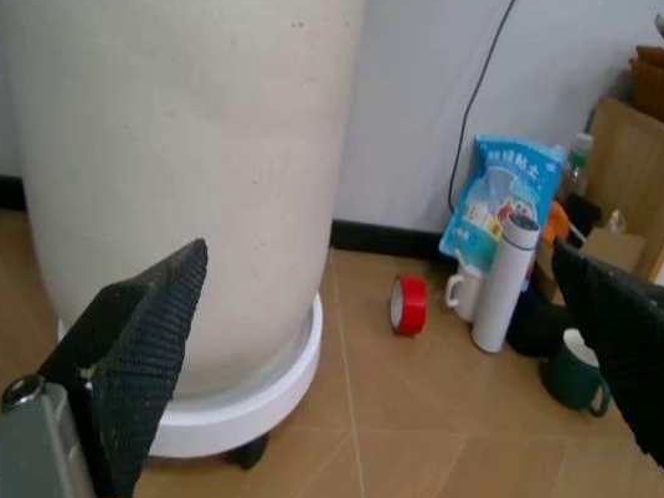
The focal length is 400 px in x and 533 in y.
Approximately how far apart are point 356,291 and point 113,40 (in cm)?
67.0

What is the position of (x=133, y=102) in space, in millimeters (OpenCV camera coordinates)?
(-168, -93, 340)

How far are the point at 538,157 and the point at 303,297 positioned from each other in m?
0.65

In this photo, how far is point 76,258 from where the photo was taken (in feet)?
1.34

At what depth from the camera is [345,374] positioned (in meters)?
0.74

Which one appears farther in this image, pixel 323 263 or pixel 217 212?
pixel 323 263

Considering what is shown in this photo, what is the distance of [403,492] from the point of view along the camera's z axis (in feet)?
1.94

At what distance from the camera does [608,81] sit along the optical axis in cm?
93.3

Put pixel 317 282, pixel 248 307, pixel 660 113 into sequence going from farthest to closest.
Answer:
1. pixel 660 113
2. pixel 317 282
3. pixel 248 307

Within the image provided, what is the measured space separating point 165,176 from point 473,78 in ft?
2.50

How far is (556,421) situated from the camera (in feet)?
2.42

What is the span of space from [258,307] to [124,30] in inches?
9.62

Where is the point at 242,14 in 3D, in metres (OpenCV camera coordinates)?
(-0.075, -0.147, 0.336)

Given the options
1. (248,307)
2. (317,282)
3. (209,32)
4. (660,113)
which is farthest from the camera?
(660,113)

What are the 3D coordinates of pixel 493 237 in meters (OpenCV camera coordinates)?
(0.347, -0.018, 0.857)

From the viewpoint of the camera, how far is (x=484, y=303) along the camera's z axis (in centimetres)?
82.2

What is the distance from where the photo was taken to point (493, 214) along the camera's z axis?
2.853ft

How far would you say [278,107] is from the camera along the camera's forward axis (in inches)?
15.06

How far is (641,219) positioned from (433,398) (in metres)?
0.51

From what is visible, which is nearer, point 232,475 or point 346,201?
point 232,475

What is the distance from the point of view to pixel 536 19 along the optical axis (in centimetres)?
87.4

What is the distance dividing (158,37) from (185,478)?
43.4 cm
